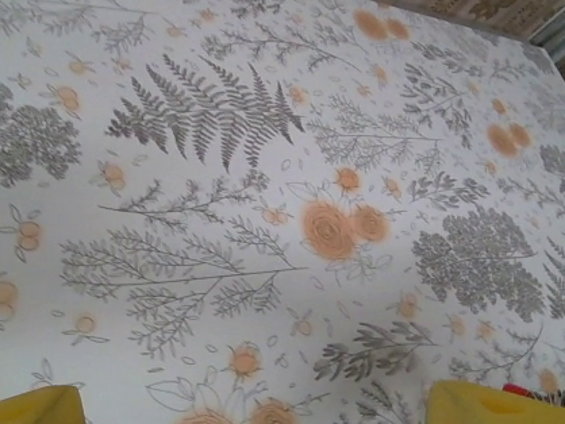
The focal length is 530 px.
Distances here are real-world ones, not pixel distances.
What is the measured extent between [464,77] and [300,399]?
0.428 metres

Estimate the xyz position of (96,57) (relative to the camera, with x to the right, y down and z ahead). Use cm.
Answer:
(-12.5, -10.4, 34.4)

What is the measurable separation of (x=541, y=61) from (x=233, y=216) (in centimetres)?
57.1

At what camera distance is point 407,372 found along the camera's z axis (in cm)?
35.3

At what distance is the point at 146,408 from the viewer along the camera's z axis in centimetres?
25.7

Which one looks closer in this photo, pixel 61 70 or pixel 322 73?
pixel 61 70

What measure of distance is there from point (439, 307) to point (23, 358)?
286mm

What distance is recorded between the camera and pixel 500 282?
449 millimetres

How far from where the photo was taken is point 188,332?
11.29 inches

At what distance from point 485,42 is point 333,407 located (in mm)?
524

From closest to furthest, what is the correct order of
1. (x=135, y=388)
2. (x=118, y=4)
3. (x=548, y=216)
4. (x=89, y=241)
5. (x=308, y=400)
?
(x=135, y=388) → (x=89, y=241) → (x=308, y=400) → (x=118, y=4) → (x=548, y=216)

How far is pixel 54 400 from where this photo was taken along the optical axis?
8.0cm

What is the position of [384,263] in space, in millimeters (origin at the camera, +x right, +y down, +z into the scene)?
(74, 38, 390)

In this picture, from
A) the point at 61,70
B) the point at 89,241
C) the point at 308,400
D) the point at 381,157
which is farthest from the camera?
the point at 381,157

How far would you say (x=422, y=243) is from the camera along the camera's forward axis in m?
0.422

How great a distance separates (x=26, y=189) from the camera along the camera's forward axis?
277 mm

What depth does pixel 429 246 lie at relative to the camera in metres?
0.424

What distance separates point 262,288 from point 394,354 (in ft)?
0.334

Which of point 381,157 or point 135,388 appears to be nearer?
point 135,388

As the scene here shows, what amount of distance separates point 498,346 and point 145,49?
1.126 ft

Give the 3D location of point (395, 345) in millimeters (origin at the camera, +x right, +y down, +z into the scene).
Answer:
(75, 89, 358)

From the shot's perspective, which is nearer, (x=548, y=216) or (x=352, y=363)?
(x=352, y=363)

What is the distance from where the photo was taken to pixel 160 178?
32.5cm
